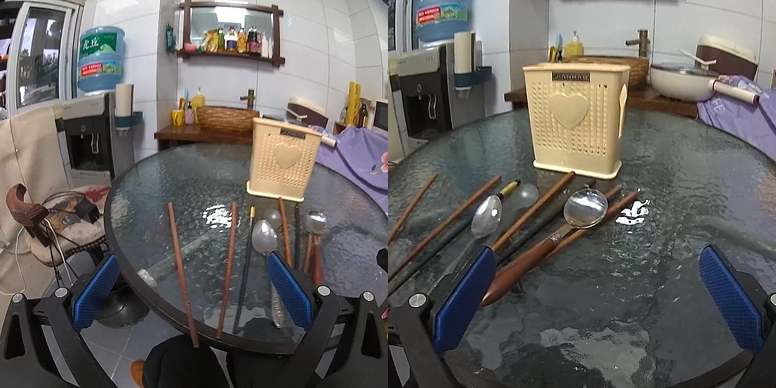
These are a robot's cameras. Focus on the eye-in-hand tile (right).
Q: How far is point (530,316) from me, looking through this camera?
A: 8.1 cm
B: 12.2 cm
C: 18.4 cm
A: C
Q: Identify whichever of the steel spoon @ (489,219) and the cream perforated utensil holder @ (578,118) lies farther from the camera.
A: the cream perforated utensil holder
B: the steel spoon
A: A
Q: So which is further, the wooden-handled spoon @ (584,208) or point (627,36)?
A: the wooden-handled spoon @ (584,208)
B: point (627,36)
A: B
